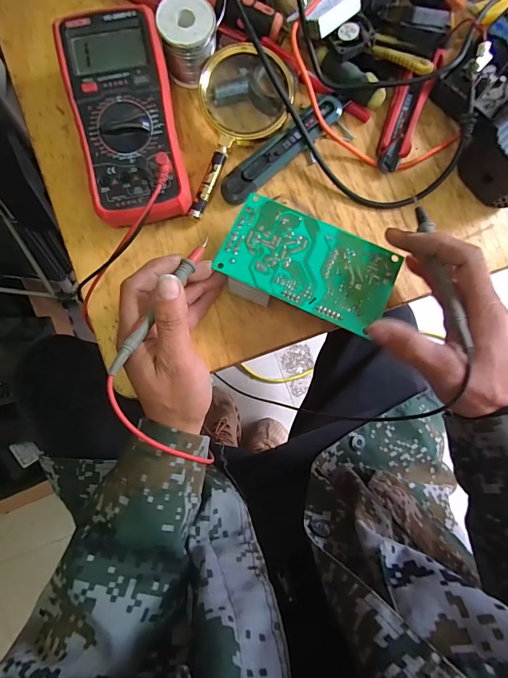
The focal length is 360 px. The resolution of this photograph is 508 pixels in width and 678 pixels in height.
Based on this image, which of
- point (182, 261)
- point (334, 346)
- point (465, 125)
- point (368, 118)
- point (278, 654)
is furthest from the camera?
point (334, 346)

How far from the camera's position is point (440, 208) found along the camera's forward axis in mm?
374

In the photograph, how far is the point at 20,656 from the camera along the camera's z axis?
26.1cm

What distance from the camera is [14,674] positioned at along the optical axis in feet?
0.825

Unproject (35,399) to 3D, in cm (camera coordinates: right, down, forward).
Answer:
(-26.9, 7.5, 44.9)

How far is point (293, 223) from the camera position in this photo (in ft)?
1.079

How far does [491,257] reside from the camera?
37.4cm

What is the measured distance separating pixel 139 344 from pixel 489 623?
0.935 ft

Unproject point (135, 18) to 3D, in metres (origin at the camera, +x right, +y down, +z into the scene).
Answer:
(-0.105, -0.283, 0.322)

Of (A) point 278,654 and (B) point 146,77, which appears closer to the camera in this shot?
(A) point 278,654

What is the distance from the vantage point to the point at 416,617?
0.232 meters

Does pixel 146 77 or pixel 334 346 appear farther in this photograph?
pixel 334 346

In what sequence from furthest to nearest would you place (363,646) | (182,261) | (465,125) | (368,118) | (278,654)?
(368,118) > (465,125) > (182,261) > (278,654) > (363,646)

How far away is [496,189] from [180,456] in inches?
15.04

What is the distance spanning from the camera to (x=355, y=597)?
23.4 centimetres

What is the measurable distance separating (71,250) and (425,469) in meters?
0.486

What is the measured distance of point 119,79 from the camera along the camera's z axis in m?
0.323

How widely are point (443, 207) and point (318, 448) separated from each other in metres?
0.305

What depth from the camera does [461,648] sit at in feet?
0.700

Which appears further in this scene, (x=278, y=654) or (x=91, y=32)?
(x=91, y=32)

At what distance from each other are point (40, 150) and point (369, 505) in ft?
1.563

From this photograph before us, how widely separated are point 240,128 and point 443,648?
1.483ft

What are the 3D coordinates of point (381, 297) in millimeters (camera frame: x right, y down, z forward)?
(110, -36, 316)
